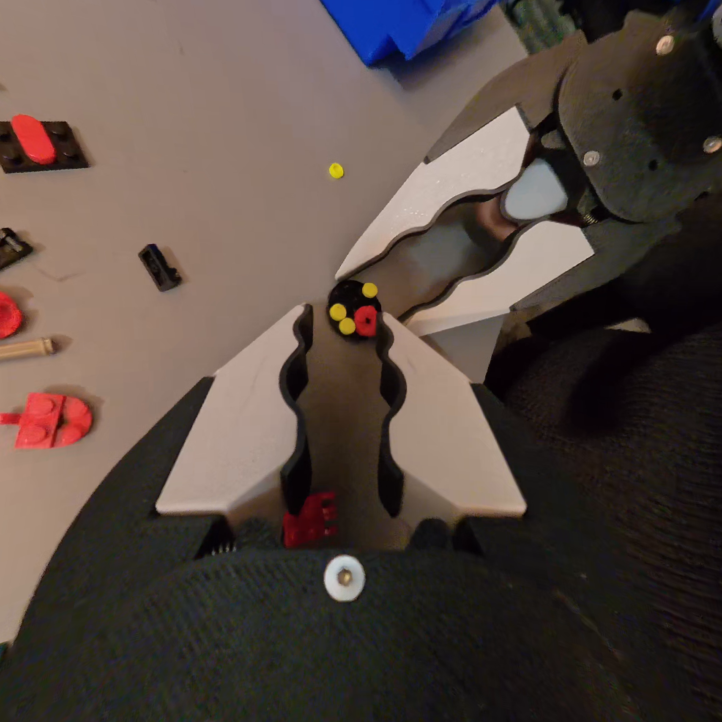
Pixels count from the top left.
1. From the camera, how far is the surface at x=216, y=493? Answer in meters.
0.066 m
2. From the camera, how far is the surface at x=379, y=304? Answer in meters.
0.177 m
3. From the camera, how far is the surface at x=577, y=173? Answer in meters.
0.142 m
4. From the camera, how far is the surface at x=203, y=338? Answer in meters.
0.135 m
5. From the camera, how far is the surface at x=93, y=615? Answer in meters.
0.050 m
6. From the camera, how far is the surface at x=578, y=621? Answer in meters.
0.050 m
